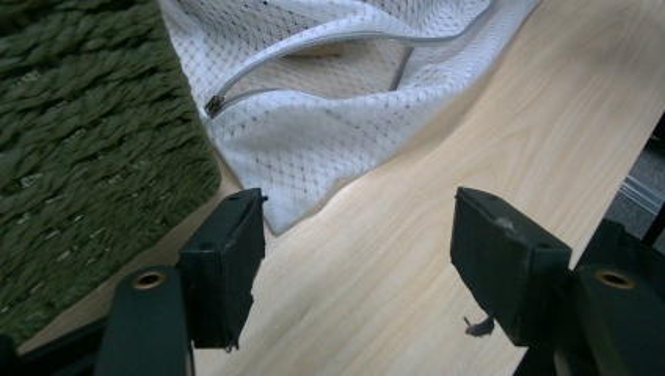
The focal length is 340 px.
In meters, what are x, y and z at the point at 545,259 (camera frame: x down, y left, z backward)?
(0.014, -0.042, -0.068)

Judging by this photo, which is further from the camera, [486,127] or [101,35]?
[486,127]

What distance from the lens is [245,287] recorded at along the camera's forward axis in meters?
0.082

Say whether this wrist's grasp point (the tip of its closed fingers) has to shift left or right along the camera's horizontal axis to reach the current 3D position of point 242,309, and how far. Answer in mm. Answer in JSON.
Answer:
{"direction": "left", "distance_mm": 31}

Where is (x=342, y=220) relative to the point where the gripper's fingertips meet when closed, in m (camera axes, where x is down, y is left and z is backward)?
(0.009, 0.004, -0.064)

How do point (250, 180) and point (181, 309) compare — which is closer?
point (181, 309)

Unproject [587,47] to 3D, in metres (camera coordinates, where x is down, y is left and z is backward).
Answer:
(-0.117, -0.211, -0.280)

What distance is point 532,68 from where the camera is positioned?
10.12 inches

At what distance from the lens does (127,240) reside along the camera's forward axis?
0.144 meters

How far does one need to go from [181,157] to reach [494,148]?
0.180 m

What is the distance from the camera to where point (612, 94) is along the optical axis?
0.254m

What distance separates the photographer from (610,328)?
0.171 ft

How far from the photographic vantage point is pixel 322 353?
0.146 metres

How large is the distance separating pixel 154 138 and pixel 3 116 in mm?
45

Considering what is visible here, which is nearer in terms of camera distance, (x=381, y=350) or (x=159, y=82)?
(x=159, y=82)

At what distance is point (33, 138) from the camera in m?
0.088

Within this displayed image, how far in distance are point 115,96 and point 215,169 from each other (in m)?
0.066

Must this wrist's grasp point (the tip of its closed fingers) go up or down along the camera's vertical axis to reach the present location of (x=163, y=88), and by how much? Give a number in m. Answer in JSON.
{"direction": "up", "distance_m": 0.040}

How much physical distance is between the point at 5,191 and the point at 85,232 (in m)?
0.034

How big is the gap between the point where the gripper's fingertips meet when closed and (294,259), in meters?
0.064

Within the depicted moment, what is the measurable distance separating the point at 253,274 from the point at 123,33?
7.3cm

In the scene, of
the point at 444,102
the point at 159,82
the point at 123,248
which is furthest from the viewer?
the point at 444,102

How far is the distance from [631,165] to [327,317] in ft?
0.727

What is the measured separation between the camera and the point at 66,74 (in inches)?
3.34

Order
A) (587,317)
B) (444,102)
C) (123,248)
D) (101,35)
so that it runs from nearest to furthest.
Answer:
(587,317), (101,35), (123,248), (444,102)

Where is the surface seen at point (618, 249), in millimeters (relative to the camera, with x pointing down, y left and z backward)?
(54, -248, -293)

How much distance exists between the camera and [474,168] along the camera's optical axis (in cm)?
20.4
